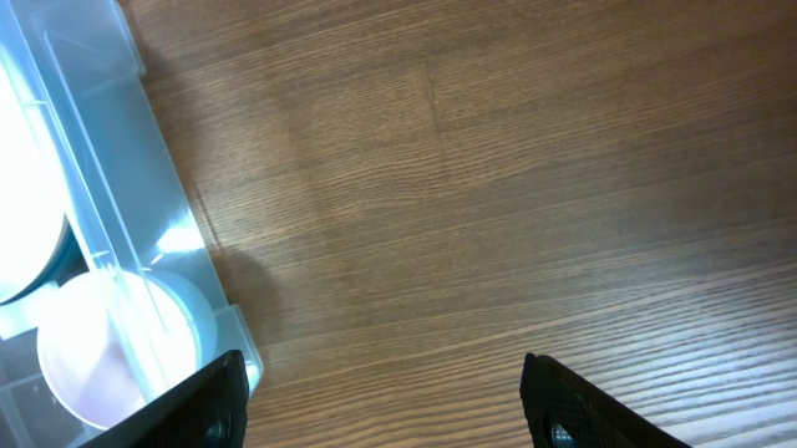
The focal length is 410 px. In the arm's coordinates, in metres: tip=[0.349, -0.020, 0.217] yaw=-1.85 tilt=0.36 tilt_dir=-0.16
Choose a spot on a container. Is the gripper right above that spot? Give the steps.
Container: at (70, 61)
Where the gripper would land: (408, 245)
Gap right in the picture ≈ -0.202 m
Gap up in the picture ≈ 0.120 m
Picture right, in the arm's axes = (cos(yaw), sin(yaw)) = (cos(-1.85), sin(-1.85)) = (-0.276, -0.961)
Picture up, in the arm's axes = (-sin(yaw), cos(yaw)) = (0.961, -0.276)
Move = gap right · picture right + gap up · picture up = -0.202 · (-0.276, -0.961) + 0.120 · (0.961, -0.276) = (0.171, 0.161) m
Goal = tip + move = (0.349, -0.020) + (0.171, 0.161) = (0.520, 0.141) m
Length of the move = √(0.171² + 0.161²) = 0.235 m
Lined up (within 0.02 m)? 0.235 ≥ 0.02, so no
